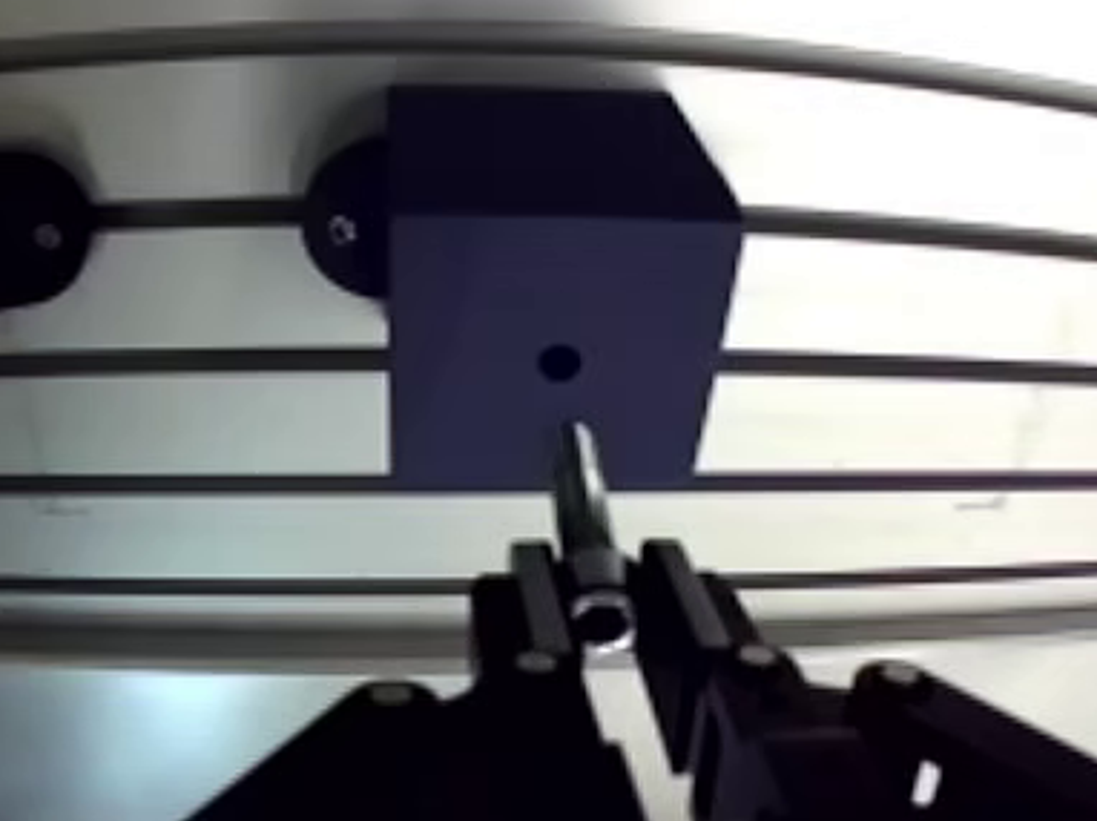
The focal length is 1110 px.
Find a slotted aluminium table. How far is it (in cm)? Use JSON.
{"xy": [1086, 328], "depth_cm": 31.6}
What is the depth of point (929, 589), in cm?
40.2
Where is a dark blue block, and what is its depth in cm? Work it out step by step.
Position in the image: (561, 285)
Edge pixels: (383, 286), (733, 292)
Apparent size = √((733 - 383)² + (292 - 286)²) = 350 px
True size ≈ 7.5 cm
Depth = focal length · true size / apparent size = 1110 · 7.5 / 350 = 23.8 cm
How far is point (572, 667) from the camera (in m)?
0.137
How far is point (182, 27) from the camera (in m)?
0.256
